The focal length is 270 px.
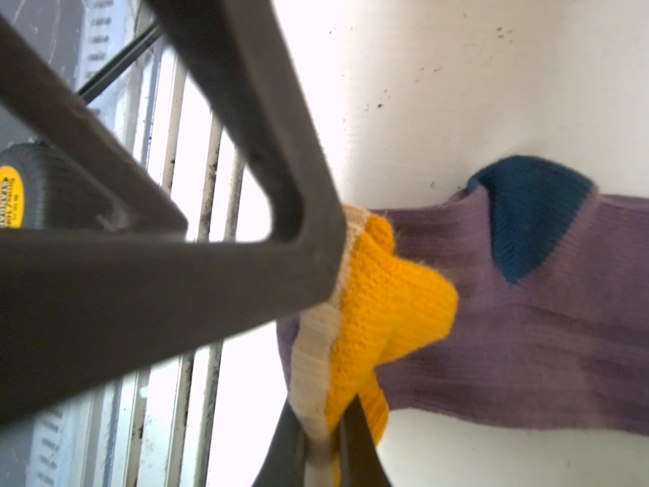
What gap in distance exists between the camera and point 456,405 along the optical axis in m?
0.121

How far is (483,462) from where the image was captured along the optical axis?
12.3 centimetres

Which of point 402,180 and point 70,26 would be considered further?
point 70,26

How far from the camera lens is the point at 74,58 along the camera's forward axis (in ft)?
0.586

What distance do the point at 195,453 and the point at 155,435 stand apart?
0.028 metres

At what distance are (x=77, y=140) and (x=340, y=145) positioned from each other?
104 millimetres

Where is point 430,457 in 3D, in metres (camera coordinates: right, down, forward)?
(0.048, 0.091, 0.128)

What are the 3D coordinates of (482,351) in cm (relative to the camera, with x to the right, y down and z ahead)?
(6.5, 4.2, 11.6)

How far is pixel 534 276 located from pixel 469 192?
4.0 cm

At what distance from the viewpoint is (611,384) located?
108mm

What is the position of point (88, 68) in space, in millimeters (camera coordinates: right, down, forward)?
(-157, -109, 175)

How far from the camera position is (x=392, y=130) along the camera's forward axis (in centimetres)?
13.3

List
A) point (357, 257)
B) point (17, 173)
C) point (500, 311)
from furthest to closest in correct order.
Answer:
point (17, 173) > point (500, 311) > point (357, 257)

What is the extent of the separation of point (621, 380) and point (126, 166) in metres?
0.183

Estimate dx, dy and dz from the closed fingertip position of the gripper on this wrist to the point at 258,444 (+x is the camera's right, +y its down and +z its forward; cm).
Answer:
(-3.3, 5.3, 5.4)

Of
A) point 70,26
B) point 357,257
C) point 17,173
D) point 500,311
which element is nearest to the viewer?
point 357,257

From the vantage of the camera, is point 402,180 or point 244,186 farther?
point 244,186

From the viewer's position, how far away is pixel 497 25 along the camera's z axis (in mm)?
122

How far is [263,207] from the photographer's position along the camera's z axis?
0.150m

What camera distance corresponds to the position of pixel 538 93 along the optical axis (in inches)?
4.66

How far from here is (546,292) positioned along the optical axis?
11.1 centimetres

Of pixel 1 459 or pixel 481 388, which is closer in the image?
pixel 481 388

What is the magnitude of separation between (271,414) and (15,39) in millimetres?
160

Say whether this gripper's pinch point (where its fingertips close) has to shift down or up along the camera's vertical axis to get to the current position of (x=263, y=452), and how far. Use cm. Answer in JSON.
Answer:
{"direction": "down", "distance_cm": 5.7}

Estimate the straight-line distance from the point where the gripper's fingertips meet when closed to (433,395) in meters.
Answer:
0.058

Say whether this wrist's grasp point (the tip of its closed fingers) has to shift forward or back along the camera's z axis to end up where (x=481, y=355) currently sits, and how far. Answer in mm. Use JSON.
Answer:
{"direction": "forward", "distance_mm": 20}

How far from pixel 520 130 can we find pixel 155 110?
7.74 inches
